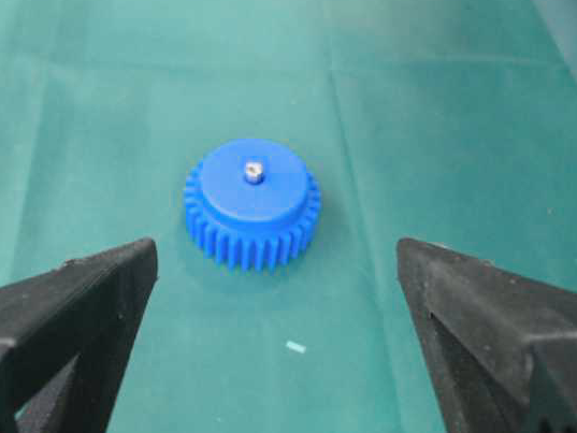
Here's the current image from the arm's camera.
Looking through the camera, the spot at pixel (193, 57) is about 0.589 m away.
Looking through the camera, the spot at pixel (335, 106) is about 0.566 m away.
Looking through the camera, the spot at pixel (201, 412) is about 0.395 m away.
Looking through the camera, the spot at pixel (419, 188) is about 0.520 m away.
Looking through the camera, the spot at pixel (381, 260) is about 0.475 m away.
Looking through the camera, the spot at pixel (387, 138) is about 0.550 m away.
